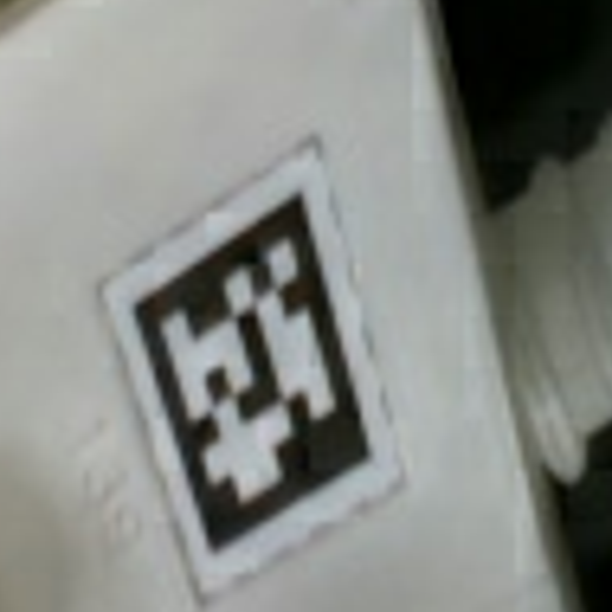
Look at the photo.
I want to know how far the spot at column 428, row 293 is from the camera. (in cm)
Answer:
Around 10.7 cm.
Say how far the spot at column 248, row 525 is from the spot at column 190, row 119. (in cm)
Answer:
Around 2.8 cm.
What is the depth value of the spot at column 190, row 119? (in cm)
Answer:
Around 10.3 cm.
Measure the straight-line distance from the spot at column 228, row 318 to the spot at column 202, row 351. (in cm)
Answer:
Around 0.4 cm.
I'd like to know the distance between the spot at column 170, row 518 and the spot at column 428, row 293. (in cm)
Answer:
Around 3.3 cm.
